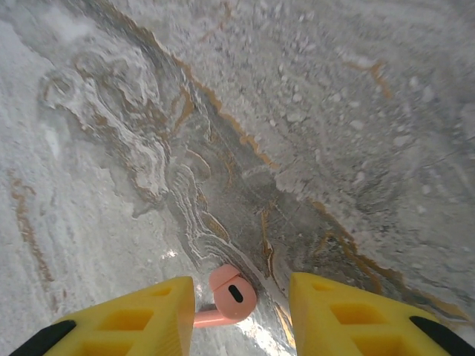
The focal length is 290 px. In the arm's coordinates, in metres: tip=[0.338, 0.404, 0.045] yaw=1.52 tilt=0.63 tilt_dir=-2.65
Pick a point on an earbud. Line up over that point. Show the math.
Earbud: at (234, 296)
Spot straight below the gripper: (262, 271)
Offset right in the image ~ -0.008 m
Offset up in the image ~ -0.006 m
Image right, in the arm's axes = (cos(yaw), sin(yaw)) = (cos(1.52), sin(1.52)) = (0.051, 0.999)
Image up, in the arm's axes = (-sin(yaw), cos(yaw)) = (-0.999, 0.051)
Move = offset right * image right + offset up * image up = -0.008 * (0.051, 0.999) + (-0.006) * (-0.999, 0.051) = (0.006, -0.008) m
Goal = tip + move = (0.338, 0.404) + (0.006, -0.008) = (0.344, 0.396) m
Distance to move = sqrt(0.006**2 + (-0.008)**2) = 0.010 m
Lined up before the move (within 0.02 m)? 0.010 < 0.02, so yes
